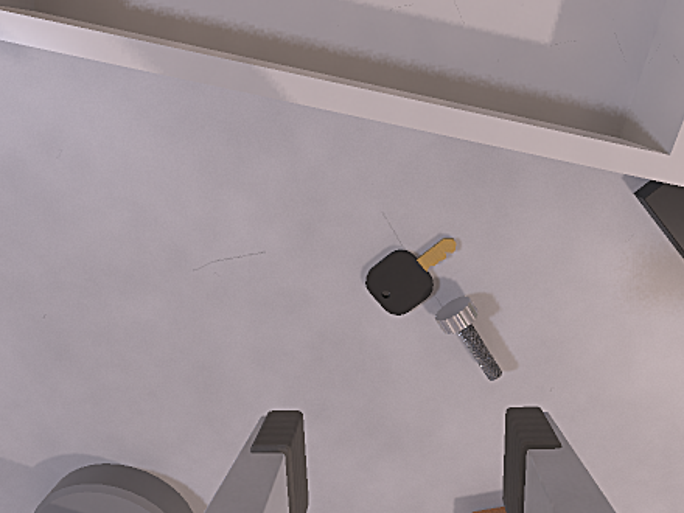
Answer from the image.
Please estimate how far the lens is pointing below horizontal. About 71 degrees
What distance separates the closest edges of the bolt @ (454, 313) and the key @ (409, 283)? About 8 mm
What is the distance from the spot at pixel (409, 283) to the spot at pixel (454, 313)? About 26 mm
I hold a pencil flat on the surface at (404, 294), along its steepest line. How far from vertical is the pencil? About 90 degrees
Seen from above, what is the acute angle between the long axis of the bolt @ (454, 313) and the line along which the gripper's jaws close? About 59 degrees
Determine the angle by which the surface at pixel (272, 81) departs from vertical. About 90 degrees
